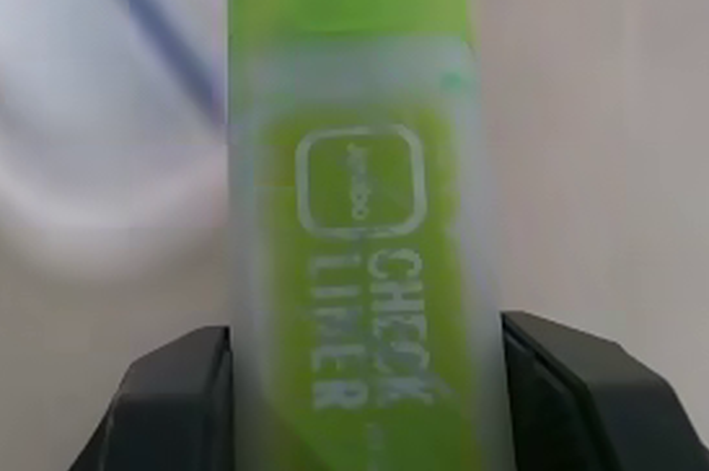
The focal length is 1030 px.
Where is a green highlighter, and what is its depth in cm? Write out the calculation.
Location: (360, 267)
Opposite edges: (242, 337), (498, 334)
Span in the image = √((498 - 242)² + (337 - 334)²) = 256 px
True span ≈ 2.1 cm
Distance from the camera = focal length × true span / span in the image = 1030 × 2.1 / 256 = 8.4 cm
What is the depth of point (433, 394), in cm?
8.1
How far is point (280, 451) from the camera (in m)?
0.08
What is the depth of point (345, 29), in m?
0.09
